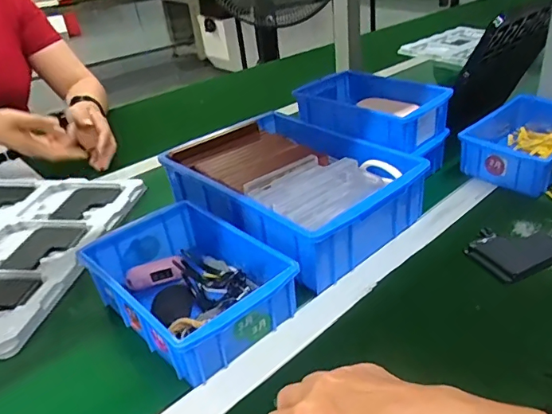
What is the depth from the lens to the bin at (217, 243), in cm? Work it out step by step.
Edges: (122, 225), (228, 364)
True size parallel to the image plane ≈ 18.0 cm
Size in the image = √((228 - 122)² + (364 - 225)²) = 175 px
Focal length ≈ 480 px
Depth = focal length · true size / size in the image = 480 · 18.0 / 175 = 49.4 cm
